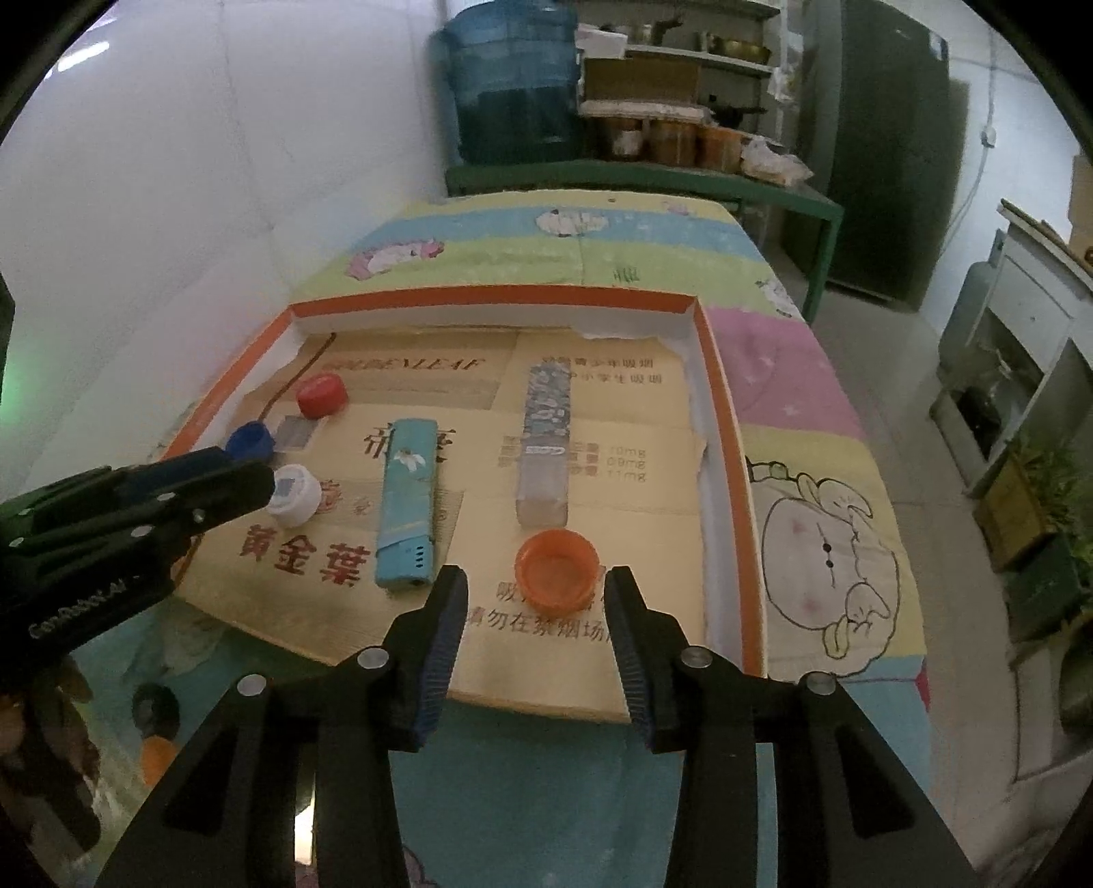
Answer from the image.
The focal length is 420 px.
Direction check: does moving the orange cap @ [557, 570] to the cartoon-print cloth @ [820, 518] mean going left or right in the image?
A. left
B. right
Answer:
B.
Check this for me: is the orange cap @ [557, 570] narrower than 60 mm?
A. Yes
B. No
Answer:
A.
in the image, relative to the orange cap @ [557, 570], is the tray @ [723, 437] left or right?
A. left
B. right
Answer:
B.
